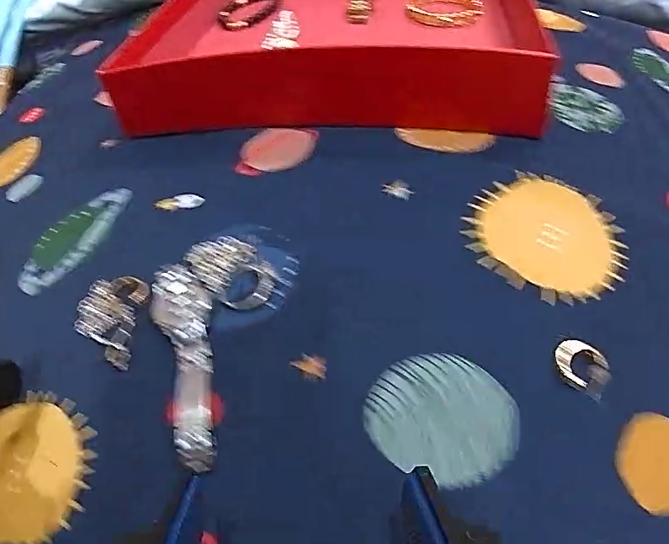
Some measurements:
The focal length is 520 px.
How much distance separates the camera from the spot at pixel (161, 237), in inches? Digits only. 9.3
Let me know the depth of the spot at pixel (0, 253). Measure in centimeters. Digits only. 25.0
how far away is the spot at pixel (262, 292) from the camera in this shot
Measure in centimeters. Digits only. 20.8
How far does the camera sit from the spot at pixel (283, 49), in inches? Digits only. 9.5
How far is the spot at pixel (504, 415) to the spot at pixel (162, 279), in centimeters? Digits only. 14.7
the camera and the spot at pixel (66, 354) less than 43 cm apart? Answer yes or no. yes
